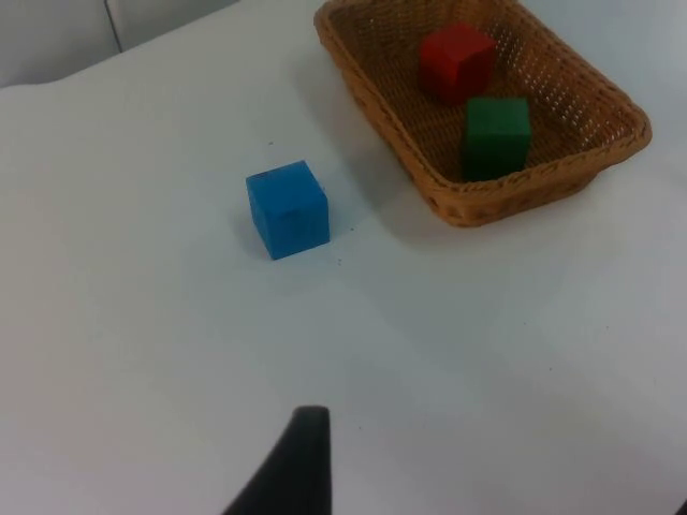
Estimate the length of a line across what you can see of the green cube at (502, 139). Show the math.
Real size ≈ 5.1 cm
Endpoints: (464, 139), (530, 139)
Size in the image = 530 − 464 = 66 px
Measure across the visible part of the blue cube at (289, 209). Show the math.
Real size ≈ 6.7 cm
Endpoints: (276, 169), (303, 250)
Size in the image = √((303 − 276)² + (250 − 169)²) = 85 px
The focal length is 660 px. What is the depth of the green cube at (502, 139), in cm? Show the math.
Distance from the camera = focal length × real size ÷ size in the image = 660 × 5.1 ÷ 66 = 51.0 cm
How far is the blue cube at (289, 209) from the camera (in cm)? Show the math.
Distance from the camera = focal length × real size ÷ size in the image = 660 × 6.7 ÷ 85 = 52.0 cm
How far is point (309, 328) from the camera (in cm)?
47.9
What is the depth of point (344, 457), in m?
0.415
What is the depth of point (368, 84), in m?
0.558
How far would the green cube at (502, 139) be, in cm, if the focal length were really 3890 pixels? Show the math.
Distance from the camera = focal length × real size ÷ size in the image = 3890 × 5.1 ÷ 66 = 300.6 cm
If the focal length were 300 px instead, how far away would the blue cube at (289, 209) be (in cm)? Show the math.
Distance from the camera = focal length × real size ÷ size in the image = 300 × 6.7 ÷ 85 = 23.6 cm
